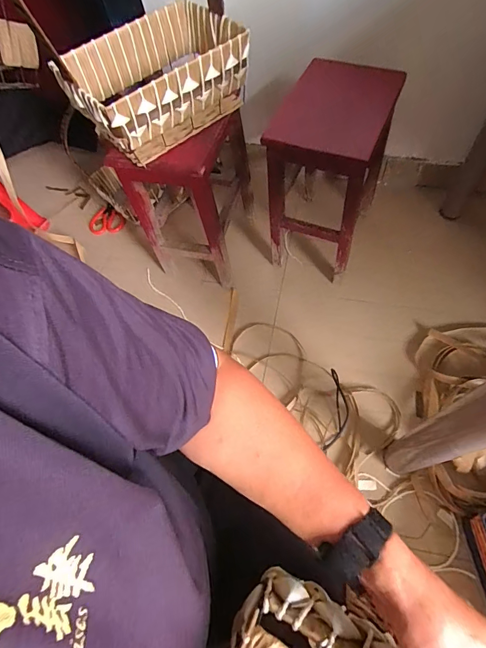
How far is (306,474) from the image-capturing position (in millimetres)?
299

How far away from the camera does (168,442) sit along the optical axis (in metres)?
0.297

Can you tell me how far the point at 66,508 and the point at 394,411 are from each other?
0.878 m

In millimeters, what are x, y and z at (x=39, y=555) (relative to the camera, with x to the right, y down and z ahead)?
(-91, 104, 180)

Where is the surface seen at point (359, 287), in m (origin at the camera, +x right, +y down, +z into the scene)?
(0.372, -0.121, 1.094)

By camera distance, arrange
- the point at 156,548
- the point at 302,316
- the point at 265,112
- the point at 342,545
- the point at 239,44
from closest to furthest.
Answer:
the point at 156,548 → the point at 342,545 → the point at 239,44 → the point at 302,316 → the point at 265,112

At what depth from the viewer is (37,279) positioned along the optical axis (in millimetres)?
178

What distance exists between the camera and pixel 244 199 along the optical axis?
1139 mm

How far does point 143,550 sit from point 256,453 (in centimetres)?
11.1

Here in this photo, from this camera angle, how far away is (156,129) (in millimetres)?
709

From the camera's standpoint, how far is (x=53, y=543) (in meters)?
0.184

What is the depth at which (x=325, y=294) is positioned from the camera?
108.4cm

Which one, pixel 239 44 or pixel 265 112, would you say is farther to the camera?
pixel 265 112

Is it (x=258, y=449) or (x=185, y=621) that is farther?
(x=258, y=449)

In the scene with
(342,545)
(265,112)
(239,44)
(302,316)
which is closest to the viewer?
(342,545)

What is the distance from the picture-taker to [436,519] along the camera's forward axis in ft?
2.672

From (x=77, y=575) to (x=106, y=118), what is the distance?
685 millimetres

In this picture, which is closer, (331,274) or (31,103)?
(331,274)

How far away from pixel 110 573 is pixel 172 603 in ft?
0.188

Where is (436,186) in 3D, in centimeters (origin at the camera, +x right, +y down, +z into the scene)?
(68.9, -48.9, 120.0)

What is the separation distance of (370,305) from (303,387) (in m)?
0.325

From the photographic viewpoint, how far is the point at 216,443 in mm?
320

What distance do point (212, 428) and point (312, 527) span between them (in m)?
0.112
